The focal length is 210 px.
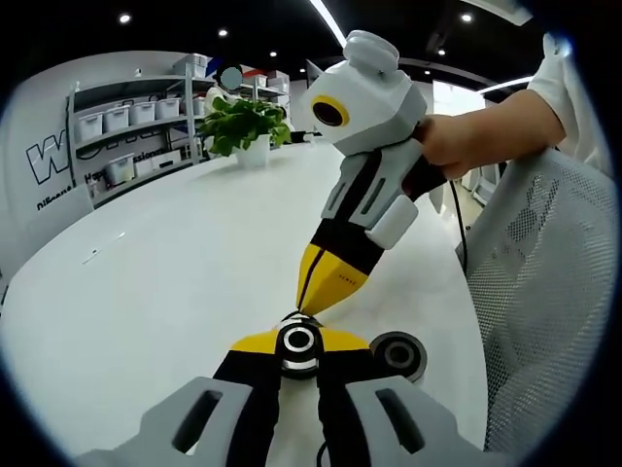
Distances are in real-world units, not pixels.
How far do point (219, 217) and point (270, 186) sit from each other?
0.18 metres

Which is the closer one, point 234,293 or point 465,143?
point 465,143

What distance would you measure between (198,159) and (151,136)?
812 mm

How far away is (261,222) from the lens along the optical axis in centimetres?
31.6

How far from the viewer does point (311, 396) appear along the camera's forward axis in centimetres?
10.0

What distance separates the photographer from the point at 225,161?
1.00 meters

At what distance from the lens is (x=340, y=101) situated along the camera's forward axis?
105mm

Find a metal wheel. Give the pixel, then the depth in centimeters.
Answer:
(297, 343), 11.8 centimeters

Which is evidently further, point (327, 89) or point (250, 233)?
point (250, 233)

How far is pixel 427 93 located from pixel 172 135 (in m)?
5.90

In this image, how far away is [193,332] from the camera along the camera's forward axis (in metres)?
0.14

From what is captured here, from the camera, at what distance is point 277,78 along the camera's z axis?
3.40 metres

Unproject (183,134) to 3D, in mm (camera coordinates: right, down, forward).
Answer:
(-1710, -1418, 2220)

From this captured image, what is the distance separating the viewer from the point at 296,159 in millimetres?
861

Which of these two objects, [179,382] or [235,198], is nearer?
[179,382]

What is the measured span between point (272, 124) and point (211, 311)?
0.69m

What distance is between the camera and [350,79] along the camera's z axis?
0.09 meters

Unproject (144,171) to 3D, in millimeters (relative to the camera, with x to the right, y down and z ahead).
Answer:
(-1799, -726, 1670)
